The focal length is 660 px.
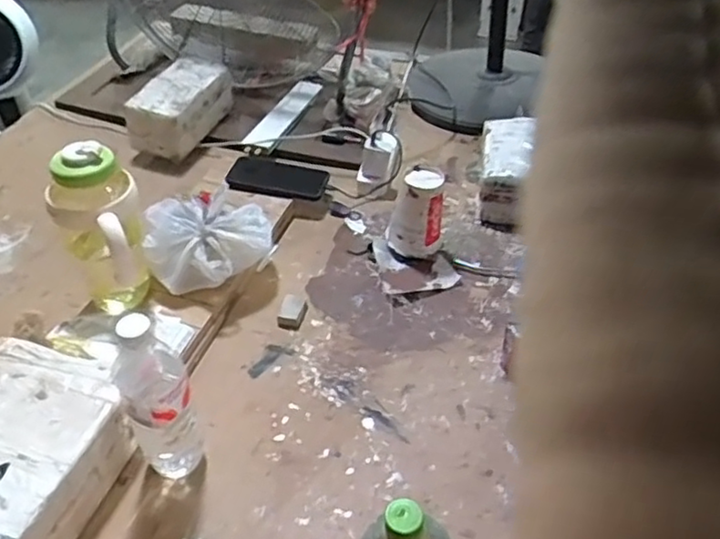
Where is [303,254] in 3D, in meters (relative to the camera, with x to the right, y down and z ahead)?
(-0.093, -0.025, 1.075)

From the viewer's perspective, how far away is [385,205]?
3.896ft

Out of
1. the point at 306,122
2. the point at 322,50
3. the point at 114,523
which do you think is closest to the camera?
the point at 114,523

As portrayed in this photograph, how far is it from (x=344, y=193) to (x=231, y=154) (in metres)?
0.251

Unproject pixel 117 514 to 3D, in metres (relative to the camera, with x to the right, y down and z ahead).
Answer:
(-0.270, 0.273, 0.733)

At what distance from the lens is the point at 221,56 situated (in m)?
1.554

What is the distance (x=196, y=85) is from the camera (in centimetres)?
129.5

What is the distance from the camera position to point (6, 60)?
62.36 inches

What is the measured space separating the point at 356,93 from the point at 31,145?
0.648 m

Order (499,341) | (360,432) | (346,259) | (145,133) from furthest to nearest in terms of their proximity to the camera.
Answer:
(145,133) > (346,259) > (499,341) > (360,432)

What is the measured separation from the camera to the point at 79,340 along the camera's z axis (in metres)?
0.817

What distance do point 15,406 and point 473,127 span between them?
3.344 ft

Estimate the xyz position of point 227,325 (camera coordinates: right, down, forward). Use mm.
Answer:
(-190, 80, 944)

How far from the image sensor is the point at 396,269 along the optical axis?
1.042 m

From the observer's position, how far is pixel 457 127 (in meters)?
1.435

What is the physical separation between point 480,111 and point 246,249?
710 millimetres

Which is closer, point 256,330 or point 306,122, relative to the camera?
point 256,330

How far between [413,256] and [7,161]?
2.623ft

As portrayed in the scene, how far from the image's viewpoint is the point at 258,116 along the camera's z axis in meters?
1.407

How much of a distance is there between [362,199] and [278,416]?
493mm

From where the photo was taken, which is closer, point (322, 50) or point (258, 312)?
point (258, 312)

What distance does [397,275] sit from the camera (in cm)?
103.0

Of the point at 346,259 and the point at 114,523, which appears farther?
the point at 346,259
